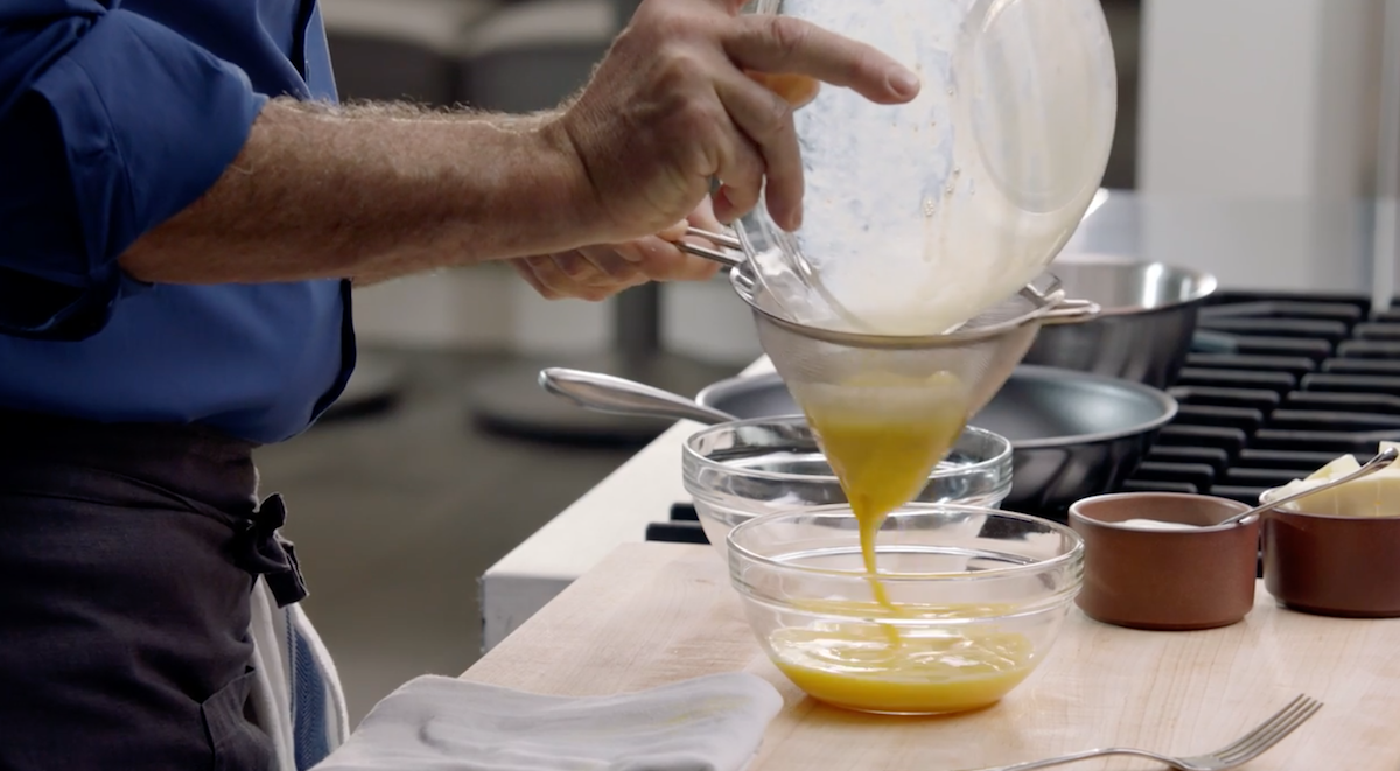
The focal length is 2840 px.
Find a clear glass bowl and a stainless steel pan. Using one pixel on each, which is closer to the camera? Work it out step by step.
Clear glass bowl: pixel (926, 616), depth ≈ 127.0 cm
Stainless steel pan: pixel (1028, 411), depth ≈ 166.6 cm
Comparison: 127.0 < 166.6
Closer: clear glass bowl
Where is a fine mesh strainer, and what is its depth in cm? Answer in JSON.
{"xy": [905, 357], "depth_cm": 122.2}
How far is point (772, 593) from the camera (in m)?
1.29
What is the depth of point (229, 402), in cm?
133.6
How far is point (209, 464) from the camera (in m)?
1.36
